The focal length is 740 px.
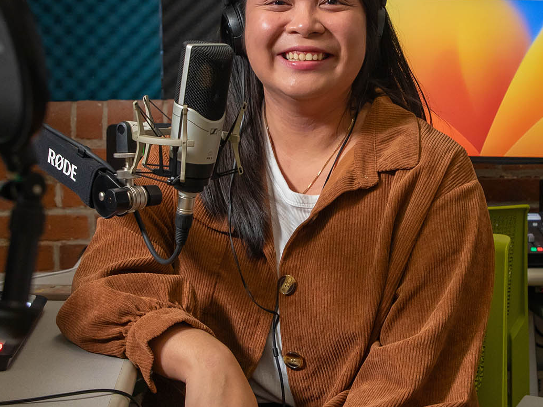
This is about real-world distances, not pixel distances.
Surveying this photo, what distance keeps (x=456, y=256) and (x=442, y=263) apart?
0.02 metres

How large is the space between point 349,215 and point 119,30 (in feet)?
3.76

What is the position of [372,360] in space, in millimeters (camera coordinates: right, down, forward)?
(149, 232, 1101)

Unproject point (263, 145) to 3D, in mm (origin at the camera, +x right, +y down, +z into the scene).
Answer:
(-14, -104, 1316)

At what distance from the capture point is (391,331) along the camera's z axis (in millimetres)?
1138

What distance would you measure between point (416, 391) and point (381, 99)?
1.73 ft

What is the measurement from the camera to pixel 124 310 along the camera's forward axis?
1.06m

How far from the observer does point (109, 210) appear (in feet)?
3.02

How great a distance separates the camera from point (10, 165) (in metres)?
0.37

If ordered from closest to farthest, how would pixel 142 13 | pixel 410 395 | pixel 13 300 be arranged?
1. pixel 13 300
2. pixel 410 395
3. pixel 142 13

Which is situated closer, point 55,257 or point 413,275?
point 413,275

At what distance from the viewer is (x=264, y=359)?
48.1 inches

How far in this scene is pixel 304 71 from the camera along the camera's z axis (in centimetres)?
122

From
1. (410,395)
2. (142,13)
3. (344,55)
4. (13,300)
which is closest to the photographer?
(13,300)

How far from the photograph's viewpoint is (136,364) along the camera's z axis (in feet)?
3.36

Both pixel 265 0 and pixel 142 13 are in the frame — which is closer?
pixel 265 0

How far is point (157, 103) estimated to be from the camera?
6.87 ft

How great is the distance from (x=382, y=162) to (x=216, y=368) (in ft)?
1.39

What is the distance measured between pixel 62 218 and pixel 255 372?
105cm

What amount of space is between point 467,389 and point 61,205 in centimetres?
136

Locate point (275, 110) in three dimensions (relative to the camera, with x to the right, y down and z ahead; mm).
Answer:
(7, -166, 1321)

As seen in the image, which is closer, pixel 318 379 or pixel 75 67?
pixel 318 379

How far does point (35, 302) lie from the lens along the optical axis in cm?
122
